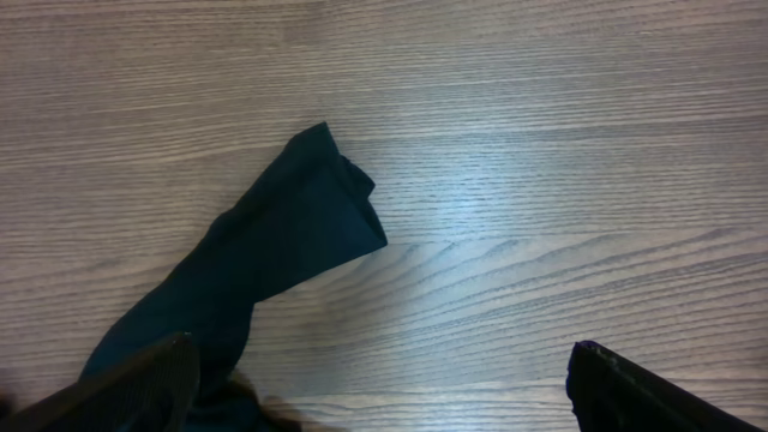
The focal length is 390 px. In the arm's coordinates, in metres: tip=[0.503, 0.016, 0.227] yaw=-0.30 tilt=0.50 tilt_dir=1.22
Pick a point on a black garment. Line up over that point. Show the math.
Black garment: at (300, 226)
Where the gripper would land: (376, 268)
Gap right in the image ≈ -0.054 m
Gap up in the image ≈ 0.033 m
Image right, in the arm's axes = (cos(yaw), sin(yaw)) = (cos(-0.30), sin(-0.30)) = (0.955, -0.296)
Image up, in the arm's axes = (-sin(yaw), cos(yaw)) = (0.296, 0.955)
Move = gap right * image right + gap up * image up = -0.054 * (0.955, -0.296) + 0.033 * (0.296, 0.955) = (-0.042, 0.047) m
Goal = tip + move = (0.503, 0.016) + (-0.042, 0.047) = (0.461, 0.063) m
Length of the move = sqrt((-0.042)^2 + 0.047^2) = 0.063 m
Already lined up (within 0.02 m)? 0.063 >= 0.02, so no
